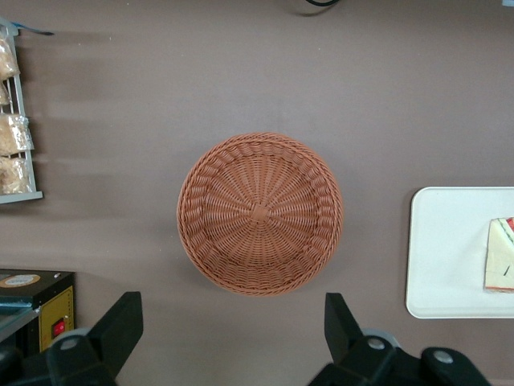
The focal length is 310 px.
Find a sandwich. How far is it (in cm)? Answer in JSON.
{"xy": [499, 256], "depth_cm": 58.7}
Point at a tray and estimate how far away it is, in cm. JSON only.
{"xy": [445, 257], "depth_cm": 61.5}
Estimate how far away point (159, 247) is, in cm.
61.2
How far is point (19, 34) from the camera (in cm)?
56.8
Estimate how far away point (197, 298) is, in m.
0.624
